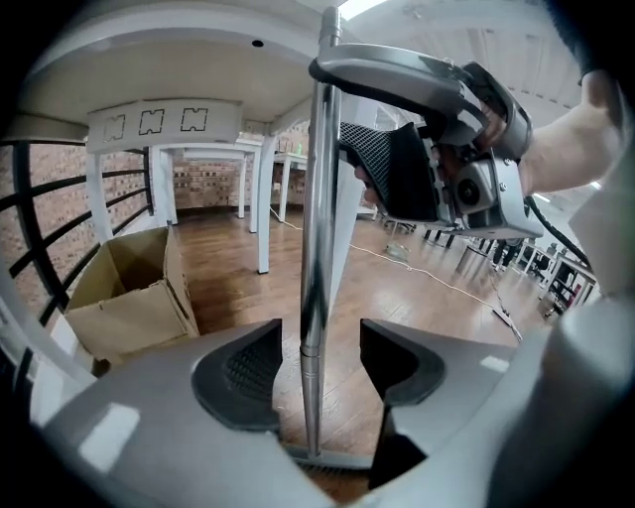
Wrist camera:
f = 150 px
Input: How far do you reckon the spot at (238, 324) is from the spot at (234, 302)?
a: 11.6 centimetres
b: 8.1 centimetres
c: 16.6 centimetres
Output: a
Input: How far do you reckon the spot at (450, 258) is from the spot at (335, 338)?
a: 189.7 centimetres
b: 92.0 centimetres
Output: a
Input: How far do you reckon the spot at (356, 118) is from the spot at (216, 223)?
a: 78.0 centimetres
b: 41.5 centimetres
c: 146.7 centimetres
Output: c
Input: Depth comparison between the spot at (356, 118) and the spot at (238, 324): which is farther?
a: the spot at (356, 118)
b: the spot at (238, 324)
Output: b
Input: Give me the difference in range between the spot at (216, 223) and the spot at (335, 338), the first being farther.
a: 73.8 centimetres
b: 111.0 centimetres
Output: a
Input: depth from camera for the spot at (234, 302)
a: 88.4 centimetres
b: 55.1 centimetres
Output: b
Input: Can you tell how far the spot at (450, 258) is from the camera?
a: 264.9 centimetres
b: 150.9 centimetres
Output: b
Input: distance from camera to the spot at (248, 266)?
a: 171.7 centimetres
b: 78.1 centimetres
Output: b
